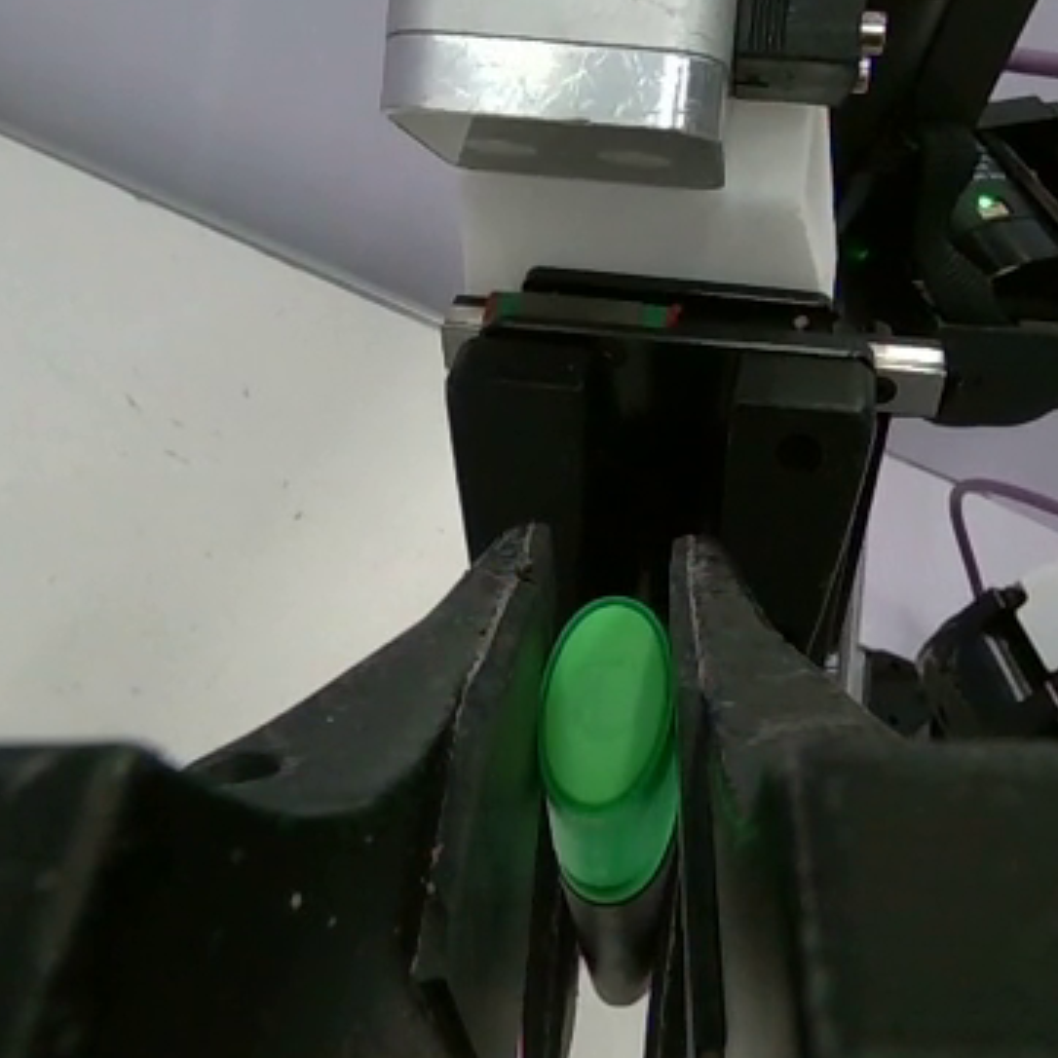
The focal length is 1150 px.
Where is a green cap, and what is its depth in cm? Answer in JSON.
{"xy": [609, 755], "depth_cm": 12.4}
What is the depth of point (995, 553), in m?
0.796
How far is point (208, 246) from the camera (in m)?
0.718
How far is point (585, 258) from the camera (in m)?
0.182
